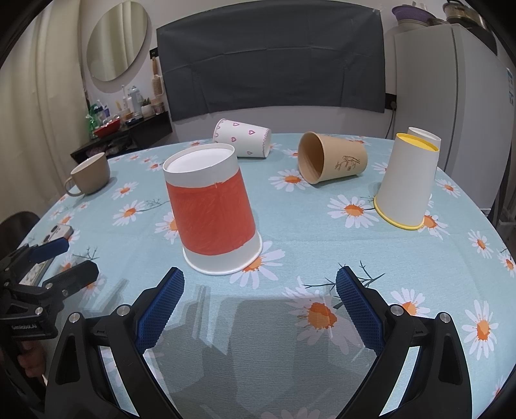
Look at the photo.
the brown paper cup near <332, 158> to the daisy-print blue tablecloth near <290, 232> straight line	0.11 m
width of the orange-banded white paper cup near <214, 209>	0.06 m
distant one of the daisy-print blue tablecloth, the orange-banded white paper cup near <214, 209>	The daisy-print blue tablecloth
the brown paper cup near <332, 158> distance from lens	0.22 m
